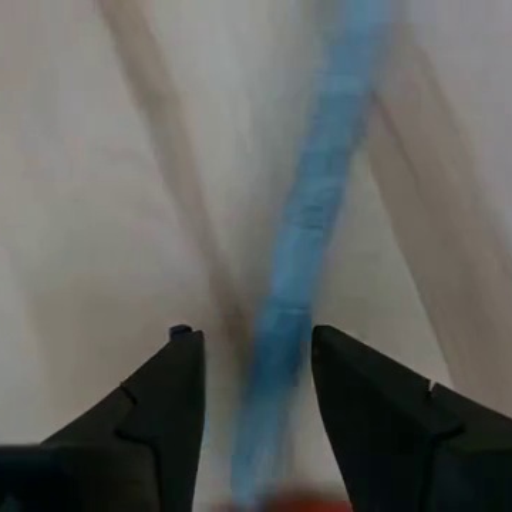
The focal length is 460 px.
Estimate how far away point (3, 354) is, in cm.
12.3
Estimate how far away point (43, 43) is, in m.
0.119
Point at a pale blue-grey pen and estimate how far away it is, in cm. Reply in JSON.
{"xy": [302, 243], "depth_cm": 11.4}
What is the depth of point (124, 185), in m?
0.118
